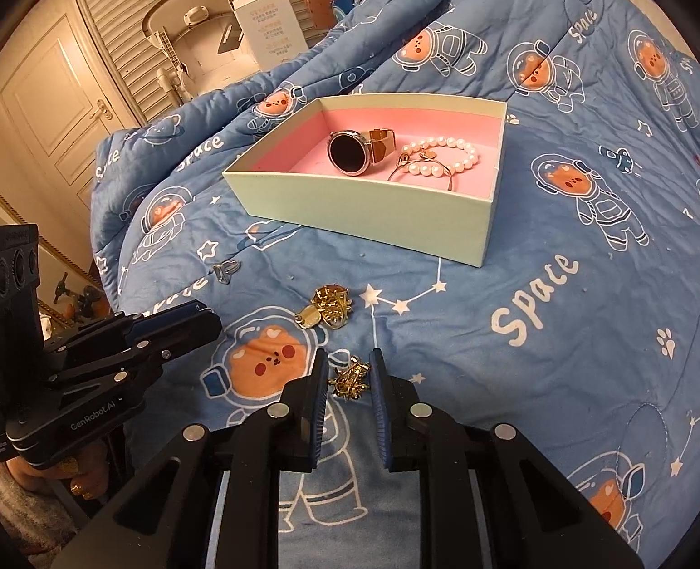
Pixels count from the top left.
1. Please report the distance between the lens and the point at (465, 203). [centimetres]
The depth is 11.8 cm.
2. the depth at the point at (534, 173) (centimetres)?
That's 18.2 cm.
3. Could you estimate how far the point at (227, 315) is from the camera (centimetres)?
Looks like 17.2 cm.
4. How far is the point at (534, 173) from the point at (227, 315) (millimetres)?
It's about 261 mm.
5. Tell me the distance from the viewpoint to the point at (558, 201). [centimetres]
Depth: 15.9 cm.
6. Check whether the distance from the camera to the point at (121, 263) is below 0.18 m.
Nope.
